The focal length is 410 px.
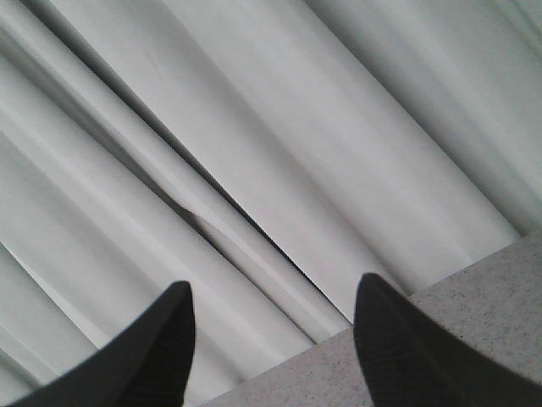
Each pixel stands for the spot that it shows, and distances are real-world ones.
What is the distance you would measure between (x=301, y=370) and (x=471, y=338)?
282 millimetres

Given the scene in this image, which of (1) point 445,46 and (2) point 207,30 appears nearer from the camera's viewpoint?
(1) point 445,46

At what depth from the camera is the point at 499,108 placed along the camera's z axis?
1.560 feet

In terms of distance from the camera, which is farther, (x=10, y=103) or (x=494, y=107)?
(x=10, y=103)

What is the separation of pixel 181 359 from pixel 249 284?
1.914 feet

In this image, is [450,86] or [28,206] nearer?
[450,86]

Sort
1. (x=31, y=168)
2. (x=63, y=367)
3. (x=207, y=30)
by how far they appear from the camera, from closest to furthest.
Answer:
(x=207, y=30), (x=31, y=168), (x=63, y=367)

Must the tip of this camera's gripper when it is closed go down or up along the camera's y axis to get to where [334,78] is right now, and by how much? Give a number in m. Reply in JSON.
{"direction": "up", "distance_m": 0.170}

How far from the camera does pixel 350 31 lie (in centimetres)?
50.3

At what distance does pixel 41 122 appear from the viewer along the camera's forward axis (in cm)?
61.8

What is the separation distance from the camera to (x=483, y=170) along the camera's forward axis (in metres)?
0.529

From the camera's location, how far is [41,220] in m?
0.691

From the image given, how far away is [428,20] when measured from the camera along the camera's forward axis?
1.503 feet

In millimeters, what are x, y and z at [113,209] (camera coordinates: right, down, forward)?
(-250, 24, 651)

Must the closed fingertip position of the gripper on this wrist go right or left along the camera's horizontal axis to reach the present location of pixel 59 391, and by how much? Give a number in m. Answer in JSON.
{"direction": "left", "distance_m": 0.035}

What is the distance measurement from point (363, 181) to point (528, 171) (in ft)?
0.638

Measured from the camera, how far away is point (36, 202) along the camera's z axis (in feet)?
2.257

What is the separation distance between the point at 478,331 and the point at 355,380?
6.76 inches

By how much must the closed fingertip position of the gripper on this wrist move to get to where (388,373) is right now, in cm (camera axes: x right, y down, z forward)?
(2.4, 0.7, -2.6)

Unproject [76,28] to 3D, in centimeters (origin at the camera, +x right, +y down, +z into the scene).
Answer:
(-26.2, -22.0, 55.5)

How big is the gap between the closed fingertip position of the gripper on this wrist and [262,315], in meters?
0.585

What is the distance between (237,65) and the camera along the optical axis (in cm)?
55.5

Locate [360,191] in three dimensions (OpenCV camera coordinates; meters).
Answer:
(0.121, -0.005, 0.584)

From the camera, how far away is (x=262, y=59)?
20.96 inches

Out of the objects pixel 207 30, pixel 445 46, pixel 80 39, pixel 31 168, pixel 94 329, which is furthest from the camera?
pixel 94 329

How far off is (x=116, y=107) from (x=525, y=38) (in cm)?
52.0

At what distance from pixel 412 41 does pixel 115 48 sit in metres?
0.376
